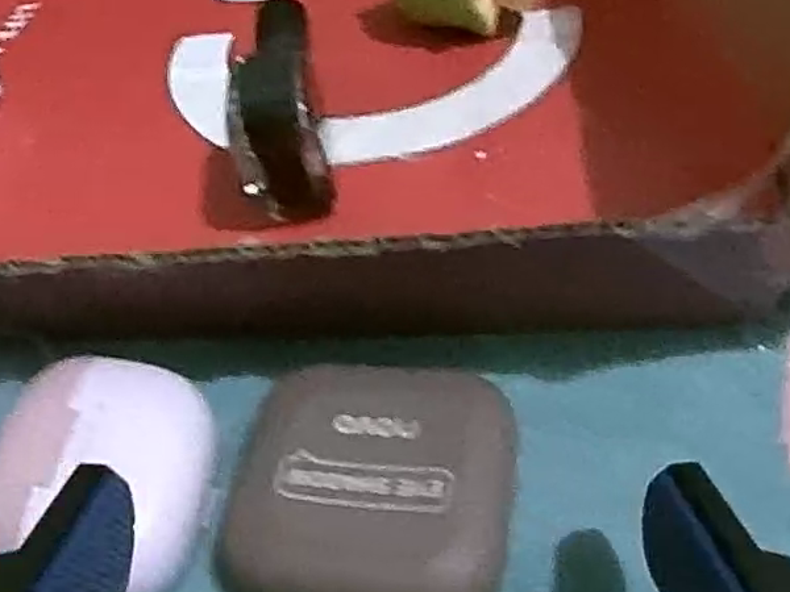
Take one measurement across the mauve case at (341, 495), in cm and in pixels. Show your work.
True size ≈ 4.8 cm
Edge pixels: (233, 487), (510, 509)
Size in pixels = sqrt((510 - 233)^2 + (509 - 487)^2) = 278 px
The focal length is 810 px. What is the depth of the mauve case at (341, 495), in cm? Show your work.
Distance from the camera = focal length * true size / size in pixels = 810 * 4.8 / 278 = 14.0 cm
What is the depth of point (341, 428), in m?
0.14
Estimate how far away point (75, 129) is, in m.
0.25
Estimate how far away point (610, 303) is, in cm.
15.2
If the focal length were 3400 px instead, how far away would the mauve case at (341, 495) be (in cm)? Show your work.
Distance from the camera = focal length * true size / size in pixels = 3400 * 4.8 / 278 = 58.7 cm
